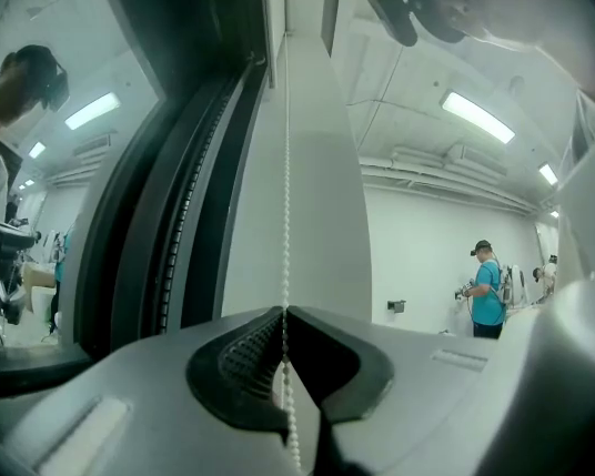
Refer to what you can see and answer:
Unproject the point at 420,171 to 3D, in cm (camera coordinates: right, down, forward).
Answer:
(157.6, -82.0, 179.2)

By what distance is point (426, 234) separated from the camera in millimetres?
2081

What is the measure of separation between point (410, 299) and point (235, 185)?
2.34 meters

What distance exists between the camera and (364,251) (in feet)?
0.88

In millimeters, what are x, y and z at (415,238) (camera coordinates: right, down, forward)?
(1616, 19, 2054)

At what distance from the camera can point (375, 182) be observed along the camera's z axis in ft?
6.85

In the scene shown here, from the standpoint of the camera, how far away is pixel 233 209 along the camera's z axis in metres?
0.26

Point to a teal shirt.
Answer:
(485,293)

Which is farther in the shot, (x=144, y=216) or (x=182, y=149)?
(x=182, y=149)

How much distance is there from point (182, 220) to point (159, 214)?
0.113ft

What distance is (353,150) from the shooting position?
32.3 centimetres

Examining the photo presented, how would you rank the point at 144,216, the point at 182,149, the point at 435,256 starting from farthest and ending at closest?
the point at 435,256
the point at 182,149
the point at 144,216

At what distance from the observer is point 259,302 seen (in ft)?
0.79

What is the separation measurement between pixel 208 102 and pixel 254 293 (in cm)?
35.8

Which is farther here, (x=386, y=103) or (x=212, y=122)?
(x=386, y=103)

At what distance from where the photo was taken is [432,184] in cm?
199.1

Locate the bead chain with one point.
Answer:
[285, 165]

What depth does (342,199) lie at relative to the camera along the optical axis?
0.29 metres

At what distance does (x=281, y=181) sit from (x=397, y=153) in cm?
213.8
